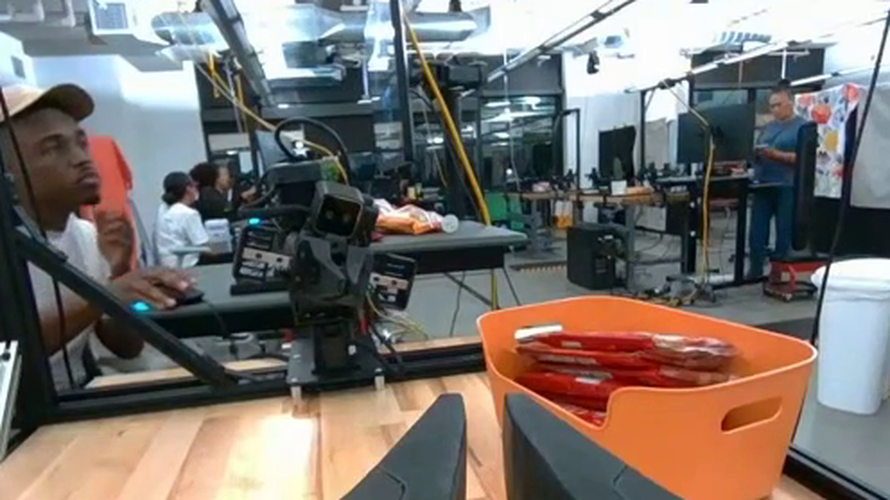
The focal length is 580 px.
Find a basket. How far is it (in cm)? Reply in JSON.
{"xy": [702, 438], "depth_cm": 40.8}
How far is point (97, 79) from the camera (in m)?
4.731
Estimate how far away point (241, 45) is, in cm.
468.2
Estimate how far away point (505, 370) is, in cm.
57.7
